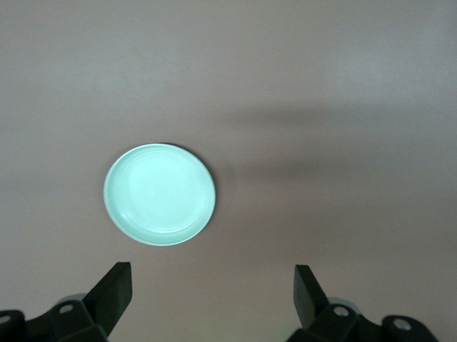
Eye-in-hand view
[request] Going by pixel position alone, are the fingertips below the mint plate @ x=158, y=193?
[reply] yes
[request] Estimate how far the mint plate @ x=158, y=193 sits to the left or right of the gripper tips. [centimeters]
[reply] left 12.7 centimeters
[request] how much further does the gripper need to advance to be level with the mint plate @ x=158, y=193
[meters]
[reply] approx. 0.362 meters
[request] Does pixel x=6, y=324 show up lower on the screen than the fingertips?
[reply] yes
